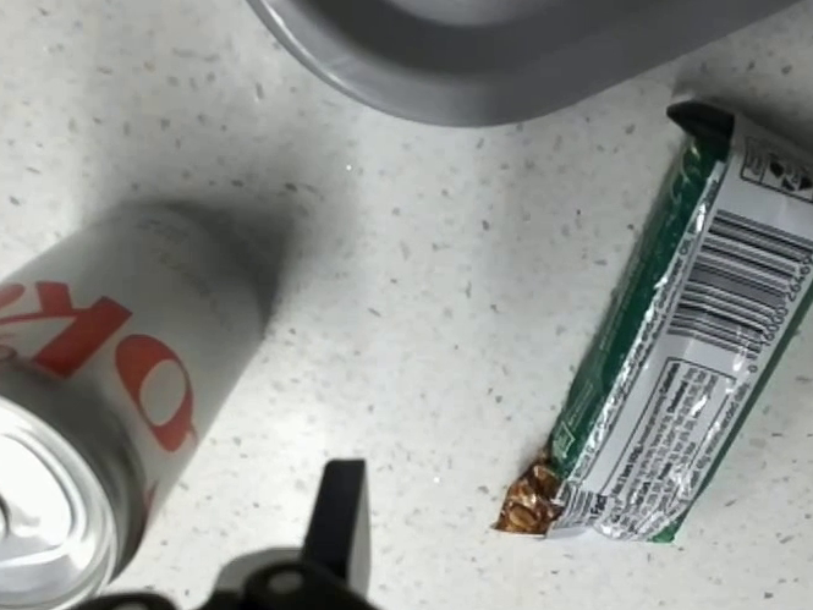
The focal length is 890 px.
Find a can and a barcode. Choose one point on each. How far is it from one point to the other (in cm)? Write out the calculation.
Can: pixel (6, 445), depth ≈ 14.9 cm
Barcode: pixel (751, 271), depth ≈ 21.1 cm
Offset in the image plane ≈ 15.1 cm
Depth offset = 21.1 - 14.9 = 6.2 cm
Total distance = √(offset in the image plane² + depth offset²) = √(15.1² + 6.2²) = 16.3 cm
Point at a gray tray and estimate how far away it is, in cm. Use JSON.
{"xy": [467, 42], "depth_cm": 20.7}
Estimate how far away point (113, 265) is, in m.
0.19
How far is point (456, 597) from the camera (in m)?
0.29
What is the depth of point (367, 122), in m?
0.22
